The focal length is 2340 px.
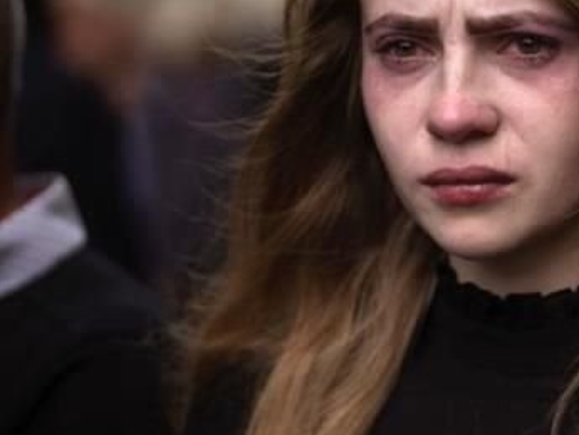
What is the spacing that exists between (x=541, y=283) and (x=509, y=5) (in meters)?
0.37

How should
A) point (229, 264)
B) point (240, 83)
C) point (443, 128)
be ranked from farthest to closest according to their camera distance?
point (240, 83) → point (229, 264) → point (443, 128)

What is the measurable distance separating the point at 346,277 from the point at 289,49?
1.06 ft

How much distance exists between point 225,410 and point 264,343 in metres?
0.12

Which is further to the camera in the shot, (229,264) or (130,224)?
(130,224)

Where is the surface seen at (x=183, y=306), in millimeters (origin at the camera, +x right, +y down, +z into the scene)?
(-160, 135, 3568)

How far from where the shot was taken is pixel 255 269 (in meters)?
3.27

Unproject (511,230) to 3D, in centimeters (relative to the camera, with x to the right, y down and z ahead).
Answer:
(27, 2, 284)

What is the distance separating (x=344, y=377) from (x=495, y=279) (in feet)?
0.82

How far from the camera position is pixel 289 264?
3273mm

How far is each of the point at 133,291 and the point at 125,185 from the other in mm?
1710

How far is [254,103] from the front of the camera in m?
4.69

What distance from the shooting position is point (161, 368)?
337cm

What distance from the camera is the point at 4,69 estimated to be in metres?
3.58

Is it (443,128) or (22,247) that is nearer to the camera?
(443,128)

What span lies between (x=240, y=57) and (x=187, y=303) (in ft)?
1.23

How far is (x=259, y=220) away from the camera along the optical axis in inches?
130

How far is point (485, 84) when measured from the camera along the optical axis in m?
2.82

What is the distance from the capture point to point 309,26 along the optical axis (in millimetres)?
3182

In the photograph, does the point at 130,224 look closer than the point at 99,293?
No

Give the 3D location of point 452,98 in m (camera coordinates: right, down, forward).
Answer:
(0.19, -0.14, 2.81)

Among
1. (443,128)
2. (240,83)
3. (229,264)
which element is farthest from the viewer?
(240,83)

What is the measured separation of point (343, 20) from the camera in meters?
3.18
